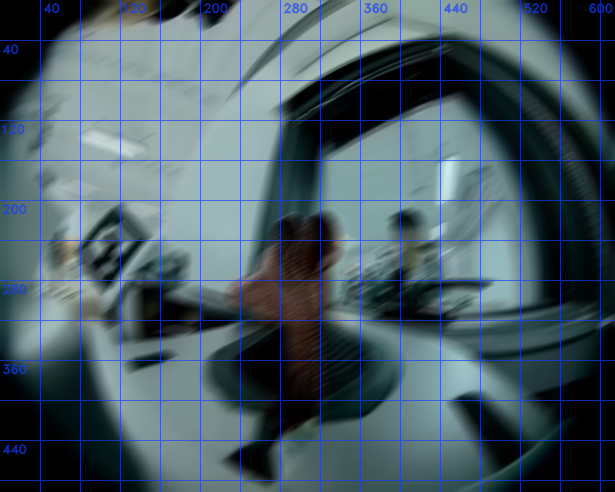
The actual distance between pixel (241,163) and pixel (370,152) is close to 2067 millimeters.
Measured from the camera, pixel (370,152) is 1782 millimeters away.
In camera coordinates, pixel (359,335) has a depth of 66 millimeters.
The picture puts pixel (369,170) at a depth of 2127 millimeters.
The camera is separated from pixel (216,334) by 59 millimeters.
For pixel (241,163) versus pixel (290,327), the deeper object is pixel (241,163).
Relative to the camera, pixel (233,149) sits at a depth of 361 millimeters.
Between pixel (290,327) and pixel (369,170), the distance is 2596 millimeters.
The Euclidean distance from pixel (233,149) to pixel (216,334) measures 479 millimeters.
